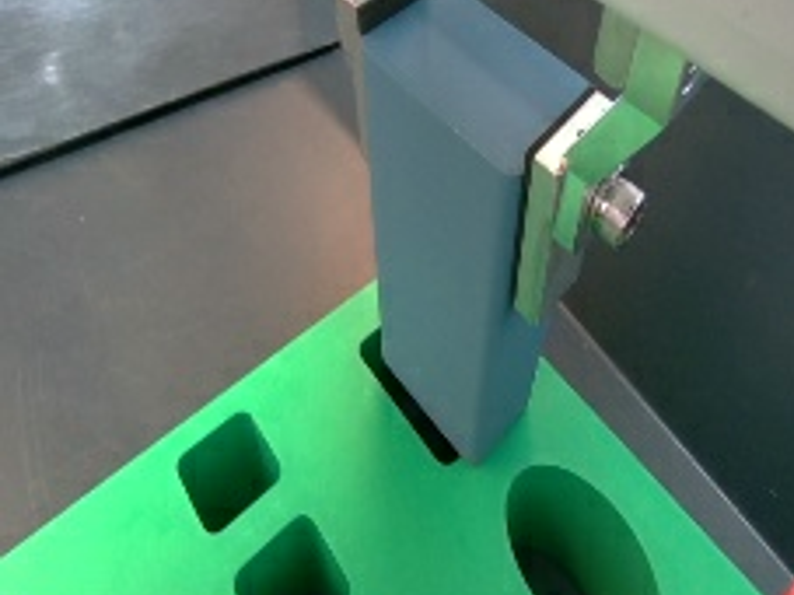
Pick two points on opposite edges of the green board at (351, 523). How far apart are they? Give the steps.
True size ≈ 20.6 cm
Opposite edges: (50, 523), (690, 523)
Size in pixels = 690 − 50 = 640 px
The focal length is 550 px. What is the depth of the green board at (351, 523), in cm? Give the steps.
Depth = focal length × true size / size in pixels = 550 × 20.6 / 640 = 17.7 cm
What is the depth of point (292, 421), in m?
0.193
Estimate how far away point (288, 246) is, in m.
0.307
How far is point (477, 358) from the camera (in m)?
0.151
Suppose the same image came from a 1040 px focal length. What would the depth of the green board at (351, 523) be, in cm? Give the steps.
Depth = focal length × true size / size in pixels = 1040 × 20.6 / 640 = 33.5 cm
